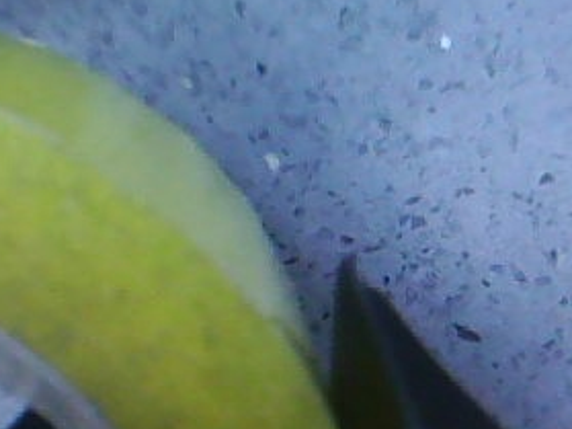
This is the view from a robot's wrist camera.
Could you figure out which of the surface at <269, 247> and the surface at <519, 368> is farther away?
the surface at <519, 368>

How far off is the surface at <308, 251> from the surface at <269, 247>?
0.020 metres

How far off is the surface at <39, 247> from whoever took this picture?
0.075 metres

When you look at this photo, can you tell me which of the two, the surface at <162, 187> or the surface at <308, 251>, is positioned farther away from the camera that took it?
the surface at <308, 251>

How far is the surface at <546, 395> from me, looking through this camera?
0.221 metres

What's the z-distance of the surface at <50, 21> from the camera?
0.198 metres

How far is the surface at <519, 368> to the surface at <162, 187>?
0.131 metres

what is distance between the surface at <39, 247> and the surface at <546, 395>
0.167 metres

